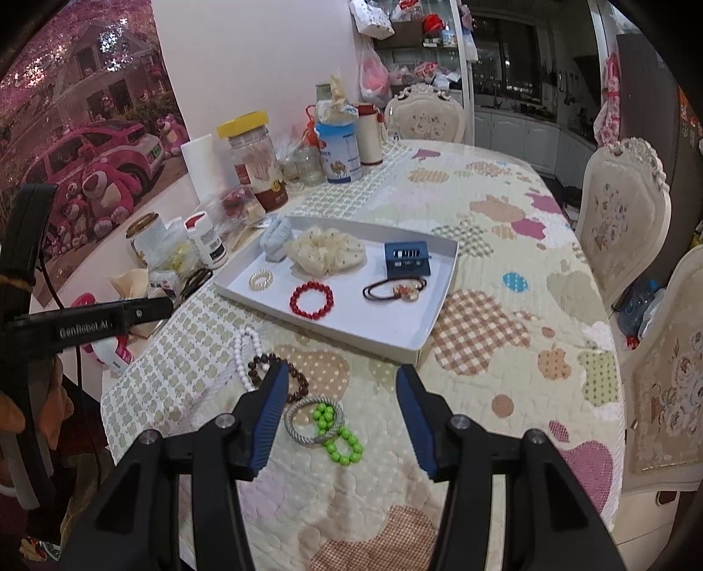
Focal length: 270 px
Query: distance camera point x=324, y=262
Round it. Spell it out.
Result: Thirty-nine centimetres
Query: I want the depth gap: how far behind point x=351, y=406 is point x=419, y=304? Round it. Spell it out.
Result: Seven centimetres
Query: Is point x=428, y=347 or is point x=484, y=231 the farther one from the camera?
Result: Point x=484, y=231
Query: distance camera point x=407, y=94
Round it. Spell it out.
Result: One hundred seventeen centimetres
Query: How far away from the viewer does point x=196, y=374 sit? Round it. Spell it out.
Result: Thirty-two centimetres
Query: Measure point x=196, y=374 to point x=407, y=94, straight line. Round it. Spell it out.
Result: One hundred sixty-four centimetres
